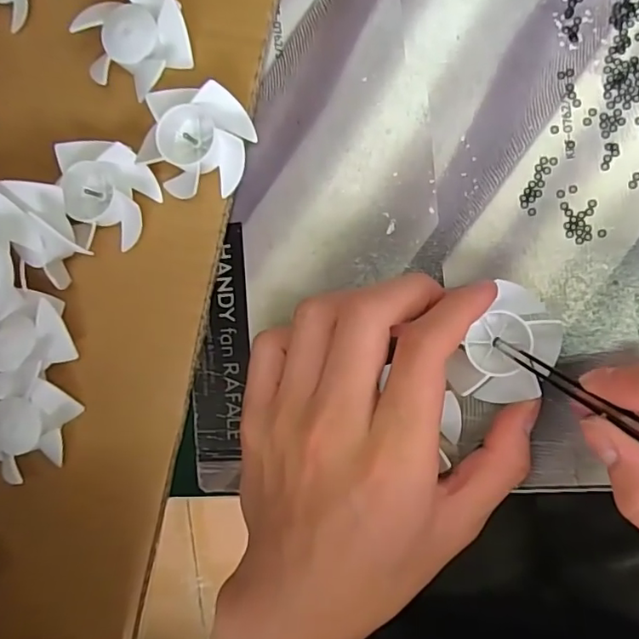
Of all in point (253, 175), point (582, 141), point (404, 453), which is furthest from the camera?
point (253, 175)

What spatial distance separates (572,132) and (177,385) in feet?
0.632

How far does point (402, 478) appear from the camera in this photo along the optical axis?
174 millimetres

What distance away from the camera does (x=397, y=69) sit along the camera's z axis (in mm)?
225

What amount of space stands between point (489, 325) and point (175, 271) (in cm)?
13.2

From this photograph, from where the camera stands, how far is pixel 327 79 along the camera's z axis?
0.760 ft

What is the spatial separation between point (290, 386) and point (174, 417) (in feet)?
0.223

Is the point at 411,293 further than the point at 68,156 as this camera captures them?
No

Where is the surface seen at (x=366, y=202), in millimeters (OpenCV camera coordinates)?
(20, -49, 228)

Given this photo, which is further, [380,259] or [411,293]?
[380,259]

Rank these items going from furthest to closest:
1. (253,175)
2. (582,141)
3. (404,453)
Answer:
(253,175) → (582,141) → (404,453)

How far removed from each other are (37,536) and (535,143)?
10.75 inches

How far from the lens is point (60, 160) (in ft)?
0.746

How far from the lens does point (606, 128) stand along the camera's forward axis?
209mm

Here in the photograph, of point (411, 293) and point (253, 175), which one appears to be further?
point (253, 175)

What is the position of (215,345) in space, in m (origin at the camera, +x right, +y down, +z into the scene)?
(-0.045, 0.011, 0.242)

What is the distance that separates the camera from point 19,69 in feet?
0.839

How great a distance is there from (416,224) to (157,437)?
142 mm

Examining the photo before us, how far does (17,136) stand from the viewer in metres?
0.253

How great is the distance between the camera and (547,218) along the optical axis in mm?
214

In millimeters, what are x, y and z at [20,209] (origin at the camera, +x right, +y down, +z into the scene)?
(-114, -42, 217)

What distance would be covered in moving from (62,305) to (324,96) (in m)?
0.144

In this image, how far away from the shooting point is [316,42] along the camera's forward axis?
0.232 meters
